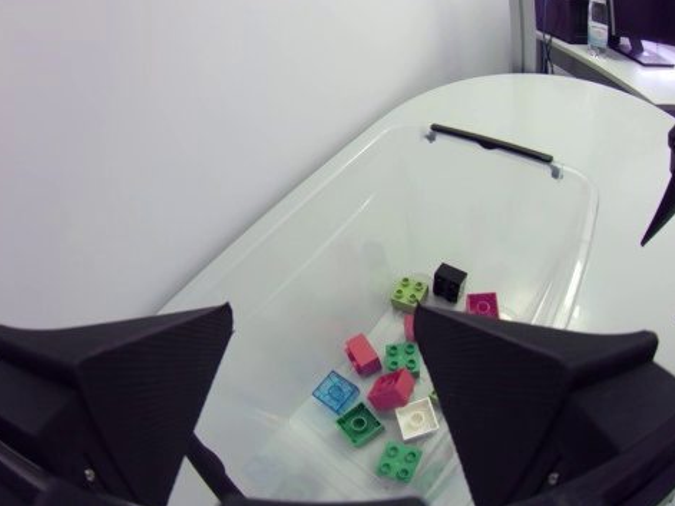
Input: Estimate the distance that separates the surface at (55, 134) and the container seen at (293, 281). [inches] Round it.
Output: 13 inches.
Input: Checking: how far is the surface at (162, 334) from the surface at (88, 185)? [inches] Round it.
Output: 15 inches.
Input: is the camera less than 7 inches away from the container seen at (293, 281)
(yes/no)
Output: No.
